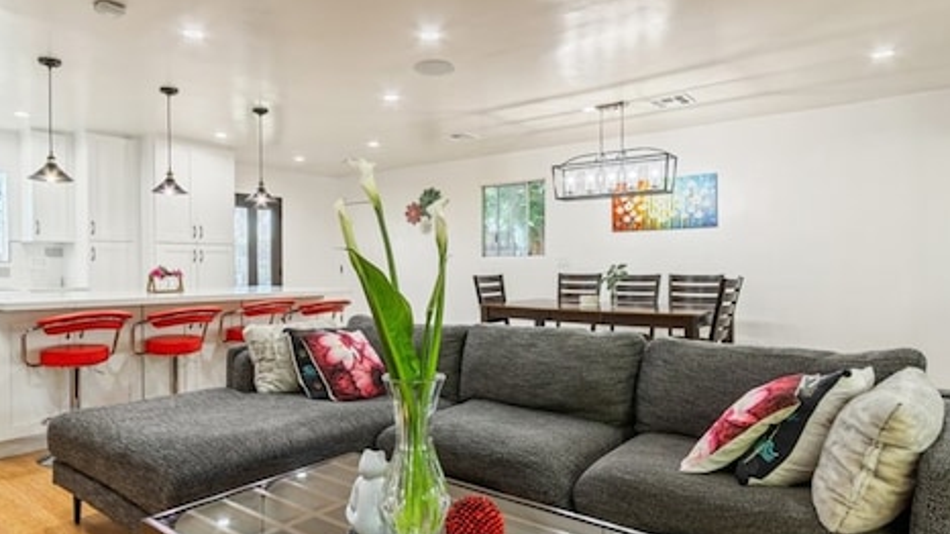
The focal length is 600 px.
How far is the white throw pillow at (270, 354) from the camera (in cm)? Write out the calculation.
Opposite edges: (264, 324), (277, 393)
True size: about 37.6 cm
Size in pixels = sqrt((277 - 264)^2 + (393 - 324)^2) = 70 px
Distance = focal length * true size / size in pixels = 600 * 37.6 / 70 = 322.3 cm
